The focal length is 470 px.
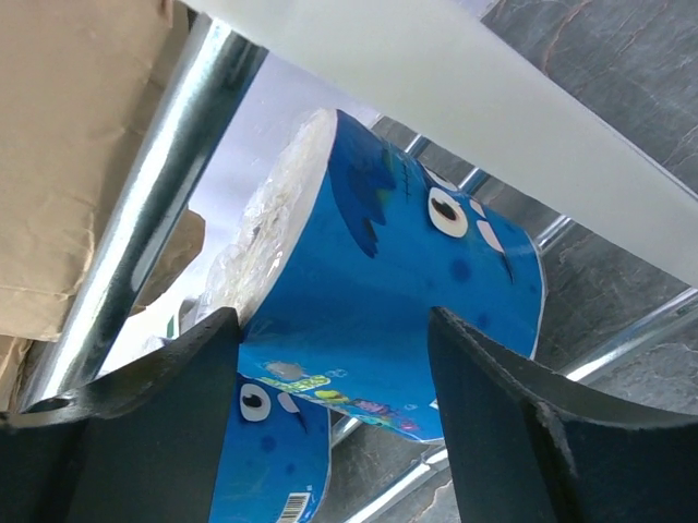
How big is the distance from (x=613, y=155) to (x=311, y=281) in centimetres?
8.4

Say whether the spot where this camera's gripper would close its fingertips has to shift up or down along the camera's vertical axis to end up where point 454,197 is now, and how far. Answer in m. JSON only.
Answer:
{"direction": "up", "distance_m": 0.042}

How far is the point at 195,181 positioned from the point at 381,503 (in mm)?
246

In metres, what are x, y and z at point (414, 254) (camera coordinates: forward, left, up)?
(0.154, -0.021, 0.002)

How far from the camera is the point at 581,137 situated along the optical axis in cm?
8.1

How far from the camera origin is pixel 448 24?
0.199 feet

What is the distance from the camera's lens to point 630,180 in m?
0.092

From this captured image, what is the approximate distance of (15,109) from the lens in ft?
0.259

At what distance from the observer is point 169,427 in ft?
0.281

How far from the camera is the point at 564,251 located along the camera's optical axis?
223 mm

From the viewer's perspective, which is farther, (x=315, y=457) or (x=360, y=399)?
(x=315, y=457)

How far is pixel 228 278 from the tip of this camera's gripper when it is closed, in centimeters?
4.7

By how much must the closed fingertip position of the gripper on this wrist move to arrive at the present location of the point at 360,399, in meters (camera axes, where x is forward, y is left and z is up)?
(0.023, -0.009, -0.033)

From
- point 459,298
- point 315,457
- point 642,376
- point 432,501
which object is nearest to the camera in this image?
point 459,298

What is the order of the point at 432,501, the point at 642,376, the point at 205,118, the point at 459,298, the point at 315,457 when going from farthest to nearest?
the point at 315,457 → the point at 432,501 → the point at 642,376 → the point at 459,298 → the point at 205,118

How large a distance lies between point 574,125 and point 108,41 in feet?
0.273

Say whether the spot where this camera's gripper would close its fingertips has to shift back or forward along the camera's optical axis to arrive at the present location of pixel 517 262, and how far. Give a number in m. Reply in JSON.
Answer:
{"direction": "forward", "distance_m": 0.030}

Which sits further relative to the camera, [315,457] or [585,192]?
[315,457]

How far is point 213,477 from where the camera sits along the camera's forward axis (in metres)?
0.115

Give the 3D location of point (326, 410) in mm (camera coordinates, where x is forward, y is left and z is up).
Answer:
(281, 13, -89)

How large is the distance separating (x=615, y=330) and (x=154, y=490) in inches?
7.24

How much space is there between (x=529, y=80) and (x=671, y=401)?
0.157 m

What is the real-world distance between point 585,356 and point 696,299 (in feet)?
0.153

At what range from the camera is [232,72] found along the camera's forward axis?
0.063 m

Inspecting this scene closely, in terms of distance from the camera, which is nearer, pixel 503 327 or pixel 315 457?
pixel 503 327

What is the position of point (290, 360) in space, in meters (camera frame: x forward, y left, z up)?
(0.153, 0.019, -0.032)

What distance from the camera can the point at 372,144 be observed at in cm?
16.5
